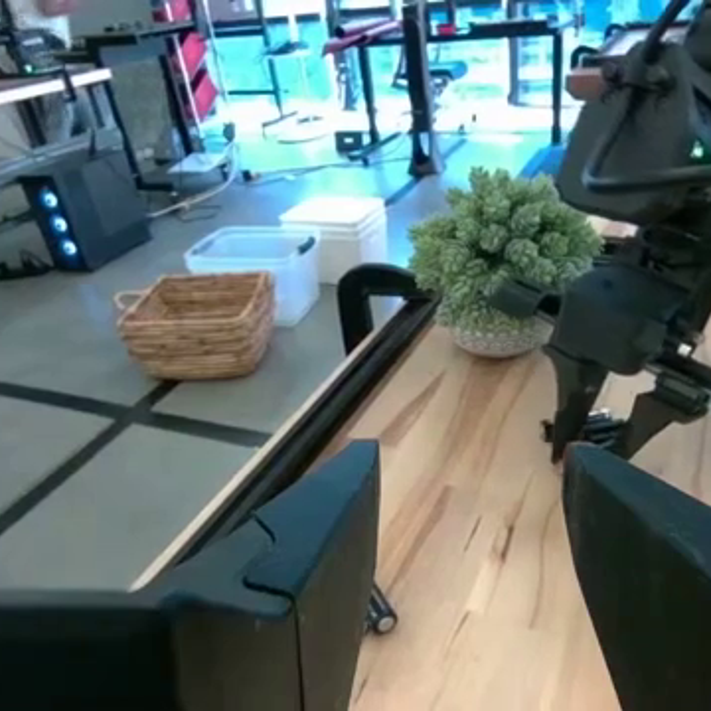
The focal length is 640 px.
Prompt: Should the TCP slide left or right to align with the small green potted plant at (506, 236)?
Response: Right.

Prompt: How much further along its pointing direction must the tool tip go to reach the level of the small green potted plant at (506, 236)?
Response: ~0.369 metres.

